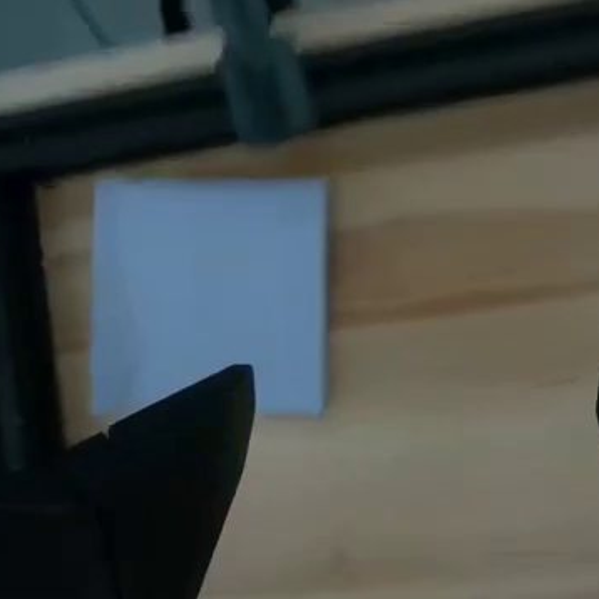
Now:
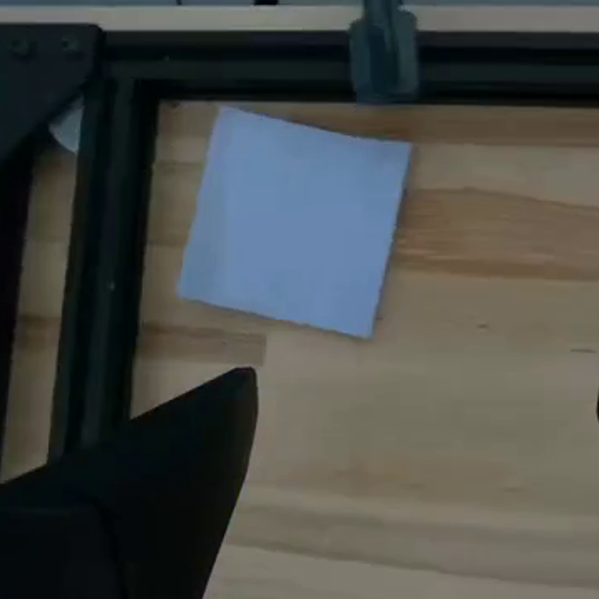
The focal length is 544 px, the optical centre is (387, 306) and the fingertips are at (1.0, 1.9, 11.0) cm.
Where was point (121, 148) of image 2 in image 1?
out of view
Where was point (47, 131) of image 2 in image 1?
out of view
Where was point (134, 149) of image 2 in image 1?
[8, 252]
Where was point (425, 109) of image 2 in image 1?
[332, 133]
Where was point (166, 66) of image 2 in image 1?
[25, 150]
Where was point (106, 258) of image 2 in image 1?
[2, 380]
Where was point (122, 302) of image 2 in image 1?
[35, 427]
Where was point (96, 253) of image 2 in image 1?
out of view
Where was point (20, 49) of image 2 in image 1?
out of view
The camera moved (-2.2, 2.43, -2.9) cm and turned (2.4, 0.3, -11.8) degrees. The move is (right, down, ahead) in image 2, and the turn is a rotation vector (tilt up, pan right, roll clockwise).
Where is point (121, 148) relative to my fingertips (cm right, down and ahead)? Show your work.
In image 1: out of view, so can't triangulate
Estimated depth: about 20.1 cm
Right of the camera = (x - centre x) * depth / focal length = (121 - 387) * 20.1 / 544 = -9.8 cm
Down from the camera = (y - centre y) * depth / focal length = (148 - 306) * 20.1 / 544 = -5.8 cm
From the fingertips = (right, down, depth) - fingertips = (-9.8, -5.8, 20.1) - (1.0, 1.9, 11.0) = (-10.8, -7.7, 9.1) cm
Between the fingers? no
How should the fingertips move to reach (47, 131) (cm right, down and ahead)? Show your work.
In image 1: out of view, so can't triangulate
Estimated depth: about 20.4 cm
Right of the camera: about -12.9 cm
Down from the camera: about -6.6 cm
From the fingertips = (right, down, depth) - fingertips = (-12.9, -6.6, 20.4) - (1.0, 1.9, 11.0) = (-13.9, -8.5, 9.4) cm
Between the fingers? no
